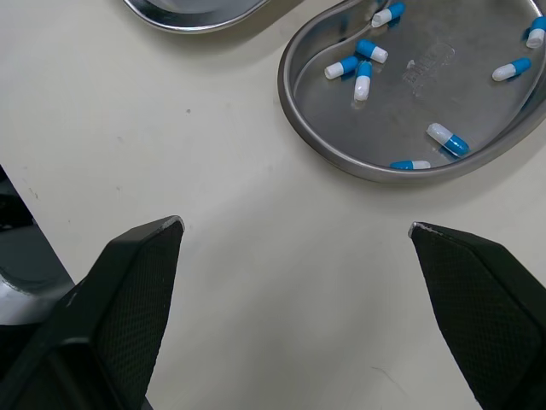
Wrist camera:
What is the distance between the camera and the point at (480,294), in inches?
2.7 in
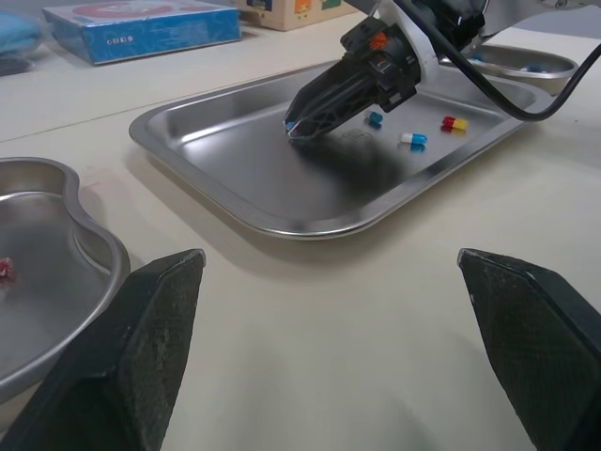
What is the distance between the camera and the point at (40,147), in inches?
11.1 in
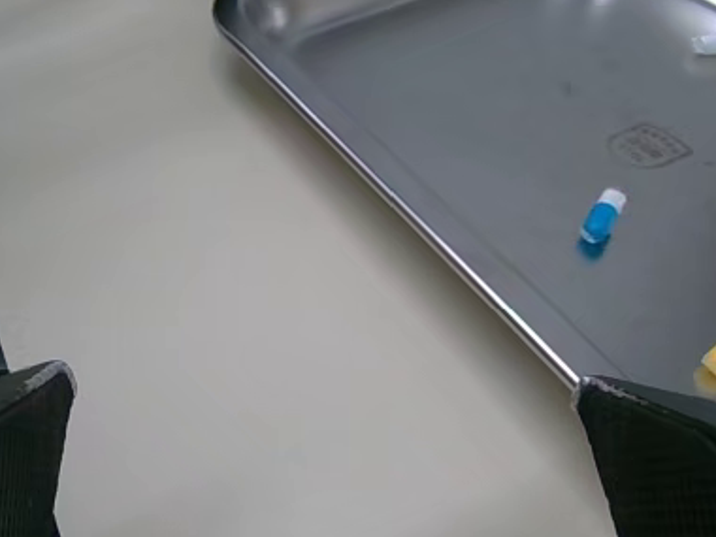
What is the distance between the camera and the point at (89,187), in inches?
10.0 in
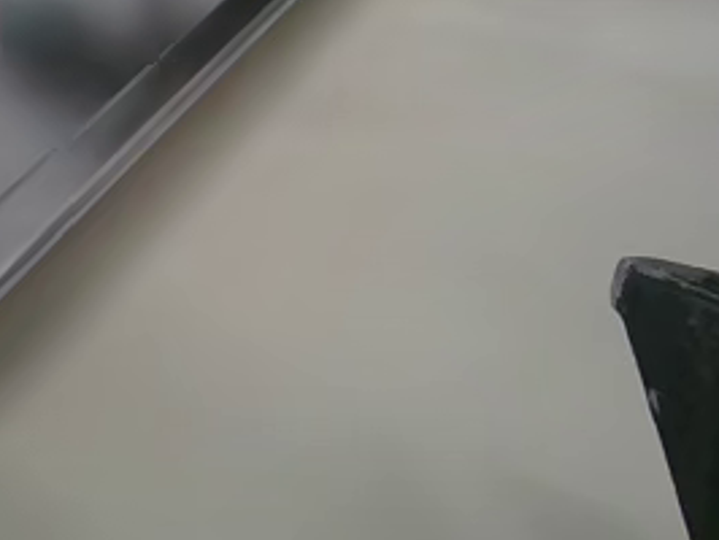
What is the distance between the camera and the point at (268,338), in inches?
7.2 in
